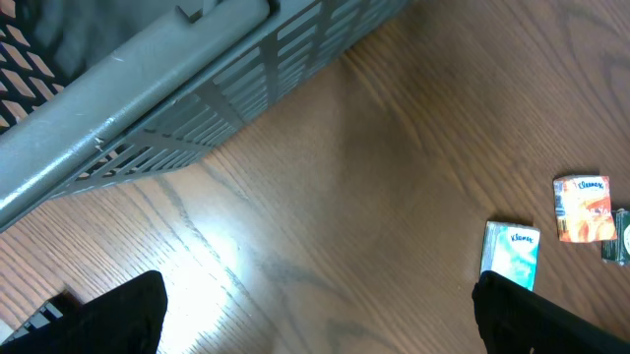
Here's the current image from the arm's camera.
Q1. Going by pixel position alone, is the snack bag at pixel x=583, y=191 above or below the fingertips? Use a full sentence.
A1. In the camera image, the snack bag at pixel x=583, y=191 is above the fingertips.

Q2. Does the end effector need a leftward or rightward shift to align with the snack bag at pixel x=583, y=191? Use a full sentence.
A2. In this image, the snack bag at pixel x=583, y=191 sits on the gripper's right.

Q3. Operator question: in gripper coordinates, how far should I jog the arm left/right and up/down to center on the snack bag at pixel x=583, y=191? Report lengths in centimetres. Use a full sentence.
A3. The in-plane displacement from the gripper axis to the snack bag at pixel x=583, y=191 amounts to 29.8 cm right and 9.7 cm down.

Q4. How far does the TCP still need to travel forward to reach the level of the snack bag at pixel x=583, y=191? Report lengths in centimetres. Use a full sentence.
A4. The forward offset of the snack bag at pixel x=583, y=191 from the gripper's fingertips along the gripper's pointing direction is 24.2 cm.

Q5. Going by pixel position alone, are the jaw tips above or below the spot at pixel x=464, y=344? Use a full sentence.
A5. In the frame, the jaw tips are above the spot at pixel x=464, y=344.

